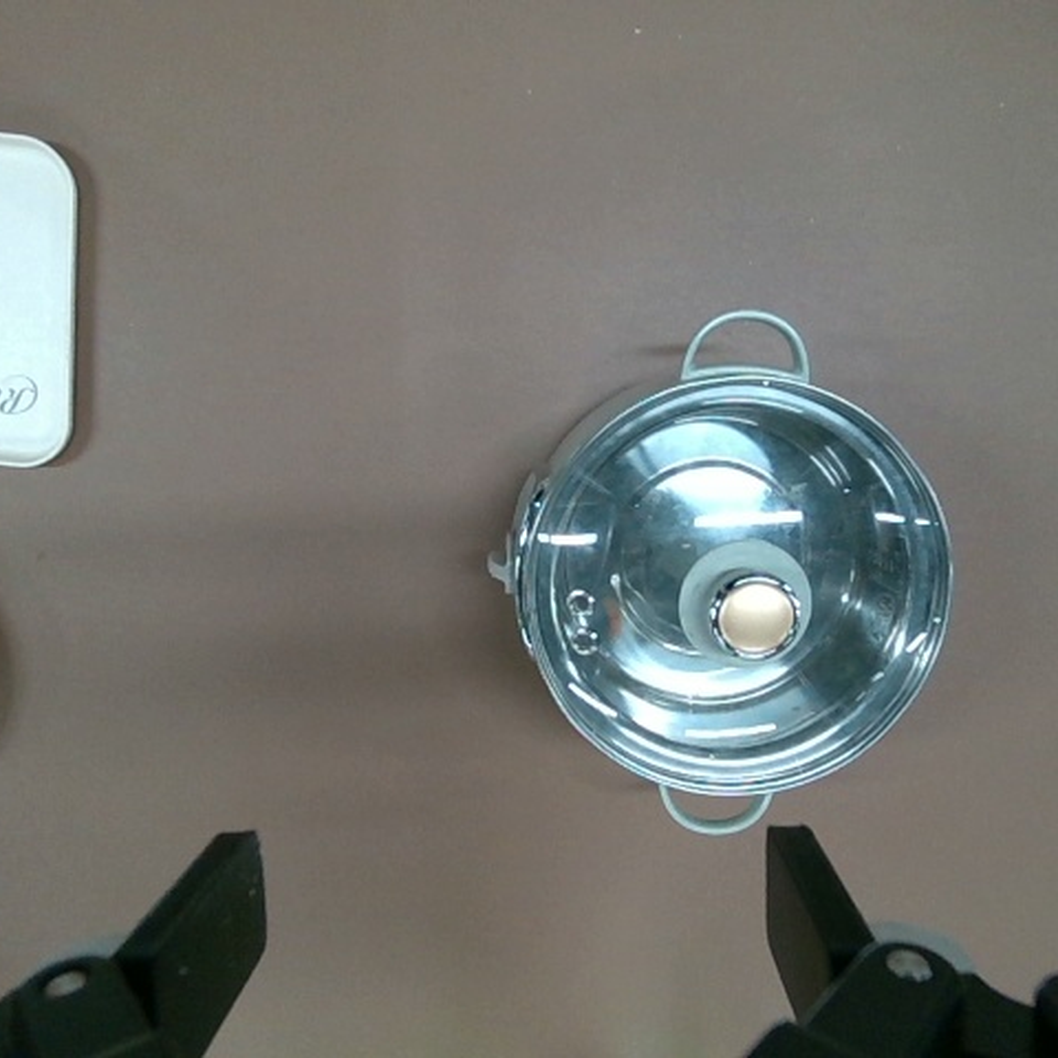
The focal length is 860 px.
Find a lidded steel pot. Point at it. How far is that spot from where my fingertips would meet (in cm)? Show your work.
Where the fingertips would meet: at (515, 843), depth ≈ 16.4 cm
Lidded steel pot: at (737, 585), depth ≈ 42.8 cm
Ahead = object depth − fingertip depth = 42.8 − 16.4 = 26.4 cm
Right of the fingertips ≈ 9.4 cm
Down from the fingertips ≈ -3.3 cm
Total distance = √(ahead² + right² + down²) = √(26.4² + 9.4² + (-3.3)²) = 28.2 cm
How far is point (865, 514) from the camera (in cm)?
52.4
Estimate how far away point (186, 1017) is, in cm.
11.9
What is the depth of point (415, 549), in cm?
60.1
